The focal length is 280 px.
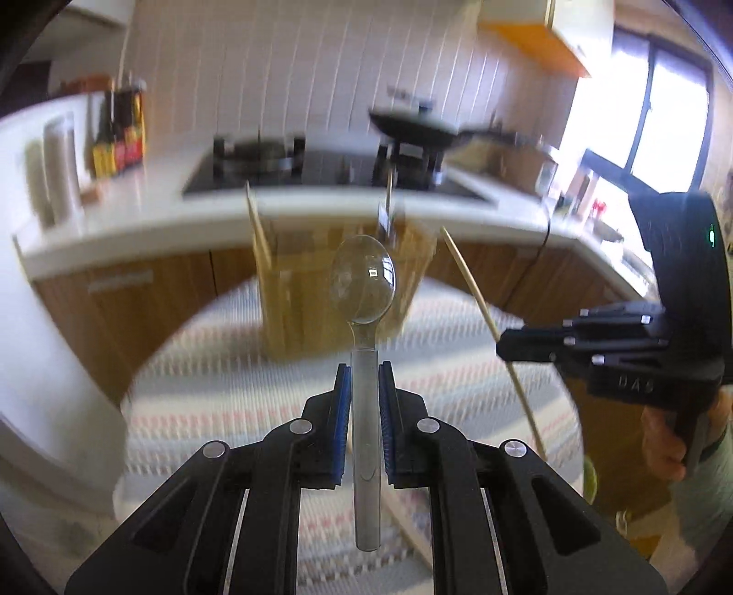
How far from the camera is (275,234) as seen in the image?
0.888ft

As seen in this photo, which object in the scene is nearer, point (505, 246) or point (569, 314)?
point (505, 246)

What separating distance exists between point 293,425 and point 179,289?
1.435 ft

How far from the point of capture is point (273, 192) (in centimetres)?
42.3

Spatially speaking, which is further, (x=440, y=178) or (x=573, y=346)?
(x=440, y=178)

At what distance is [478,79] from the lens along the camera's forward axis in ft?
2.724

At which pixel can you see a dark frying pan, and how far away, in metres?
[412,125], 0.574 metres

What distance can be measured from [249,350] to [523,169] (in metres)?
1.177

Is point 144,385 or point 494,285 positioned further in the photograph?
point 494,285

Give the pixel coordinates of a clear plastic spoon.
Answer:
[364, 292]

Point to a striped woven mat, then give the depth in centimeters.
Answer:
(220, 379), 28.6 centimeters

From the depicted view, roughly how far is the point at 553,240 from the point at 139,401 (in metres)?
0.993

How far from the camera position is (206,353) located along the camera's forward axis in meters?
0.306

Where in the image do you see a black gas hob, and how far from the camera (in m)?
[320, 168], 0.580 m

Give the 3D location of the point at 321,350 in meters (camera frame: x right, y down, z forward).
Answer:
(-0.054, 0.057, 0.332)

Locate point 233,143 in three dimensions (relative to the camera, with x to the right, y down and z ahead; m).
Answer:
(-0.315, -0.380, 0.536)

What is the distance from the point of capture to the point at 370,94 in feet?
2.580

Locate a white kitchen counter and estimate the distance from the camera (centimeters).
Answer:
[137, 216], 30.8 centimeters

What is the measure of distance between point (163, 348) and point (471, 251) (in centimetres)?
63.2

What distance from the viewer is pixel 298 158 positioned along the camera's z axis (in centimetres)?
60.3

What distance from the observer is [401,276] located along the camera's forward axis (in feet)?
0.987

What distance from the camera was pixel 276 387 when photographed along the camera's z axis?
0.296 m
